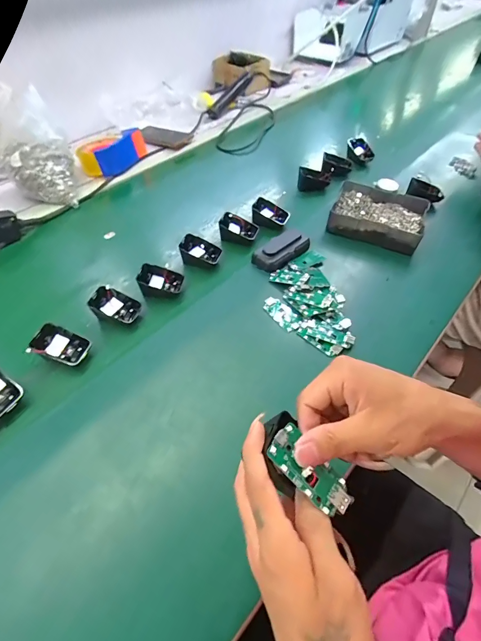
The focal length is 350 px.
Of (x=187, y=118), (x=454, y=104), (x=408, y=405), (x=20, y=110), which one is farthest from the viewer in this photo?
(x=454, y=104)

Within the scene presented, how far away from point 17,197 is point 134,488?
71.9 centimetres

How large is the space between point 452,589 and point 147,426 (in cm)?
37.1

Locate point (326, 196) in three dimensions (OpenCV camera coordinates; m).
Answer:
(0.184, -0.266, 0.734)

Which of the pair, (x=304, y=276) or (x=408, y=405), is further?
(x=304, y=276)

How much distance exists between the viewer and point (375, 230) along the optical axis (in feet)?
1.99

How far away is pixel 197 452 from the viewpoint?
1.352 ft

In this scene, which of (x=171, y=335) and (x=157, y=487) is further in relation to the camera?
(x=171, y=335)

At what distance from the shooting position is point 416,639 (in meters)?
0.38

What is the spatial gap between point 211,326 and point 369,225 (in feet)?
1.09

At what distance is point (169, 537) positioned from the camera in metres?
0.37

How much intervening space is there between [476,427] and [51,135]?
2.519ft

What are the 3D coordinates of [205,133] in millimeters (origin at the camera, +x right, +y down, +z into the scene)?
(-103, -548, 988)

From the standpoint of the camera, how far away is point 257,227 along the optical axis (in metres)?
0.64

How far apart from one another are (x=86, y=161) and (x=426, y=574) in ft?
3.03

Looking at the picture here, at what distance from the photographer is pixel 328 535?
233mm

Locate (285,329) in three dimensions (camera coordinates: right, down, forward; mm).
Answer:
(65, 11, 507)

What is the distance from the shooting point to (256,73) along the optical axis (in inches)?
41.84

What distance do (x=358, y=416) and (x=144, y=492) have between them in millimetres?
249

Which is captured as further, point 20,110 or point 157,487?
point 20,110

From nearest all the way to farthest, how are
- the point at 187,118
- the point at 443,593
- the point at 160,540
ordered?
the point at 160,540 < the point at 443,593 < the point at 187,118

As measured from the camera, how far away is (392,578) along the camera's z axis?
1.498ft

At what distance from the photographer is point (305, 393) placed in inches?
10.76
